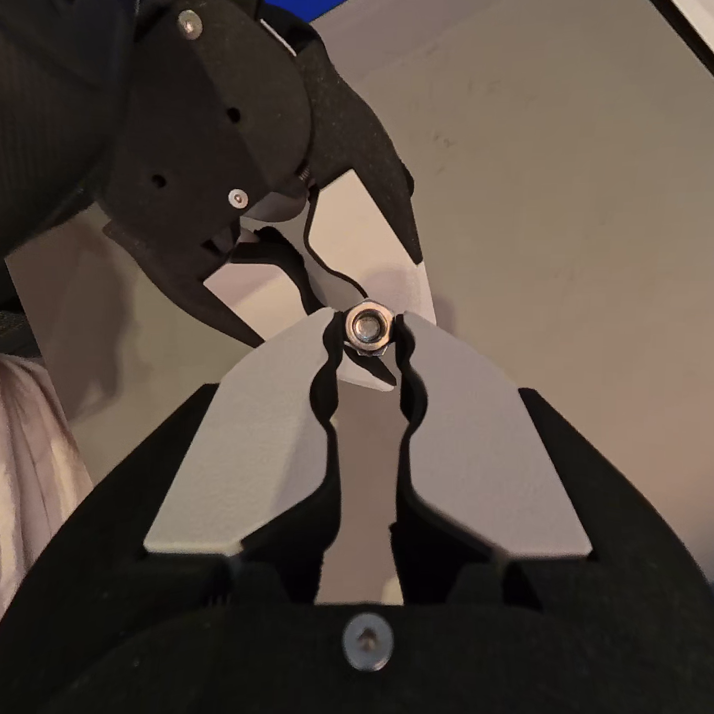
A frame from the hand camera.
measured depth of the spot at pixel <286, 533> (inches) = 3
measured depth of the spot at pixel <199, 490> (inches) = 3
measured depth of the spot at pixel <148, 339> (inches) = 13
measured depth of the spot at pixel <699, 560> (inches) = 11
